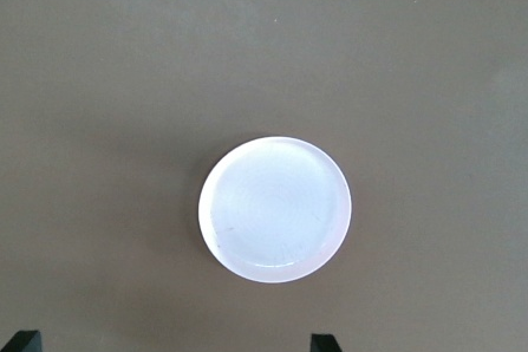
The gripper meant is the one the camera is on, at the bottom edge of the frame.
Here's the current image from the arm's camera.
- The round pale plate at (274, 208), relative to the gripper: left side or right side?
= right
- In the approach direction, what's the distance between the fingertips and the round pale plate? In cm, please. Leave out the unit.
= 40.2
